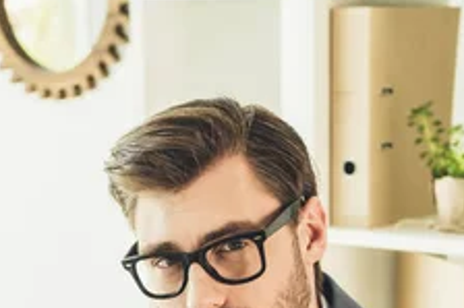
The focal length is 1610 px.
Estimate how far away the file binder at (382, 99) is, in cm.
261.9
